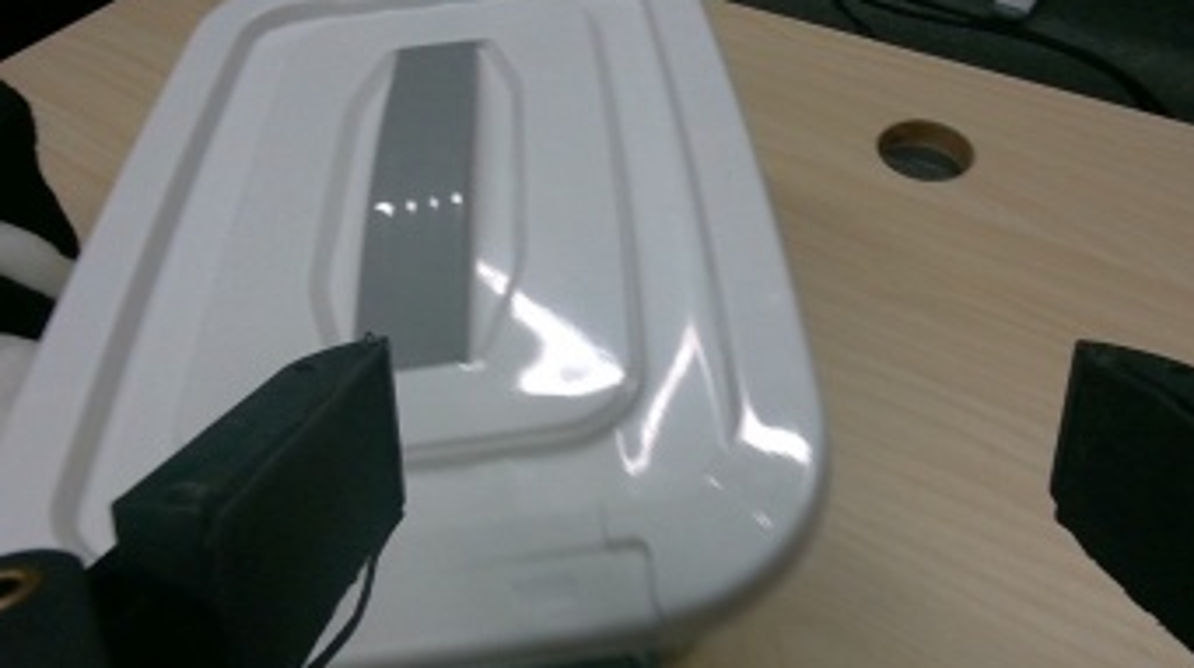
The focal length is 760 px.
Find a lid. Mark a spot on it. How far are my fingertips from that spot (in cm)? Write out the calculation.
Where the fingertips would meet: pixel (717, 365), depth: about 11.2 cm
Lid: pixel (442, 306), depth: about 17.5 cm
Forward = object depth - fingertip depth = 17.5 - 11.2 = 6.3 cm
Right of the fingertips: about -5.8 cm
Down from the fingertips: about -1.0 cm
Distance = sqrt(forward^2 + right^2 + down^2) = sqrt(6.3^2 + (-5.8)^2 + (-1.0)^2) = 8.6 cm
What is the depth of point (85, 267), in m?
0.191
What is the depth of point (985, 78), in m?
0.434
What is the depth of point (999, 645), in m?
0.247
